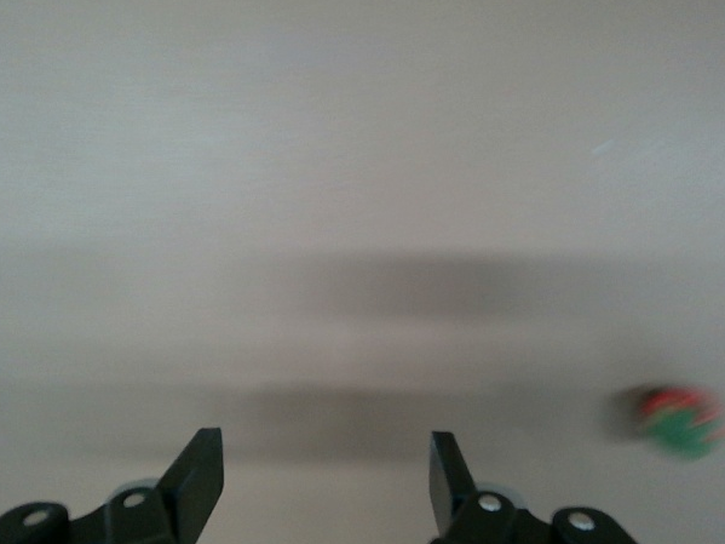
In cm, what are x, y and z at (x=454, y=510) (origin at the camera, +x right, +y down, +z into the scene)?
(2.3, 5.9, 11.5)

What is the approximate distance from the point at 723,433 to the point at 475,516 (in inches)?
8.44

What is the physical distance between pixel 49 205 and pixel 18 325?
60 mm

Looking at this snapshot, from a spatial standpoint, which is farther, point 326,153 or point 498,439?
point 498,439

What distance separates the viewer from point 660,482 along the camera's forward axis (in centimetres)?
24.4

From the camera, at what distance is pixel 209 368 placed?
0.23 metres

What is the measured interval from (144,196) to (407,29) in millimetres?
143

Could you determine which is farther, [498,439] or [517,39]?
[498,439]

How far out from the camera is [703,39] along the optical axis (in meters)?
0.22

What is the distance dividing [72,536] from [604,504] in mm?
247

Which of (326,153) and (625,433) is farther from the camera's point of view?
(625,433)

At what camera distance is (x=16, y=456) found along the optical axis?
0.755 feet

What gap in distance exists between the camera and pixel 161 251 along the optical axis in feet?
0.72

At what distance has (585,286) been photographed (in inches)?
9.04

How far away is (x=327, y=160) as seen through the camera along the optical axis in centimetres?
21.8

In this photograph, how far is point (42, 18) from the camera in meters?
0.21

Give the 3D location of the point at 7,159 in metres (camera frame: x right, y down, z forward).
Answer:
(-0.163, -0.052, 0.213)

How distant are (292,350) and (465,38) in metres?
0.17

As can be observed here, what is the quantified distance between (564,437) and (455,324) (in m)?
0.08

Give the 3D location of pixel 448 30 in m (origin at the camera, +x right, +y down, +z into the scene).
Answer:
(0.039, -0.109, 0.213)

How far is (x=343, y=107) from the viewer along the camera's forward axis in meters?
0.21
